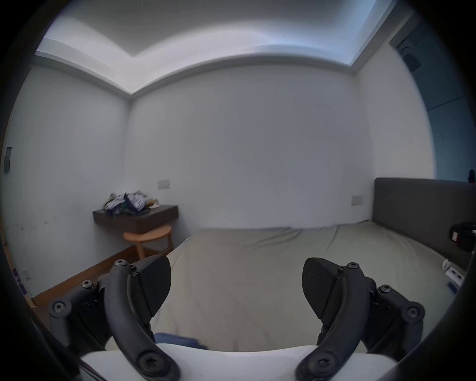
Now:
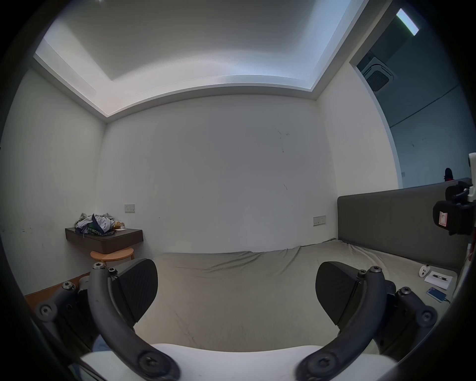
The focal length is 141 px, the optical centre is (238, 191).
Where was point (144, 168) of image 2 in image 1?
[178, 141]
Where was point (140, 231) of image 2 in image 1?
[176, 207]
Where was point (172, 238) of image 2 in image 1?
[210, 213]
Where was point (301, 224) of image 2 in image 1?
[340, 202]
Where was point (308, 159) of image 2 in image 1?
[349, 136]
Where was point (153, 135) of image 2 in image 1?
[185, 107]
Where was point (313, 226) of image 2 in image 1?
[350, 206]
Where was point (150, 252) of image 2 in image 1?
[186, 229]
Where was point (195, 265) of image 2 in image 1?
[238, 241]
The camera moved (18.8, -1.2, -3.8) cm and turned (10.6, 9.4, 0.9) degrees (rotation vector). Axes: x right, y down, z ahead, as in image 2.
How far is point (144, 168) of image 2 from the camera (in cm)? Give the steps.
Match in image 1: (178, 141)
Lens distortion: too large to triangulate
Estimated depth ≈ 142.3 cm
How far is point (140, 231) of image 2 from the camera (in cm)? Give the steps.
Match in image 1: (176, 207)
Lens distortion: too large to triangulate
Estimated depth ≈ 132.9 cm
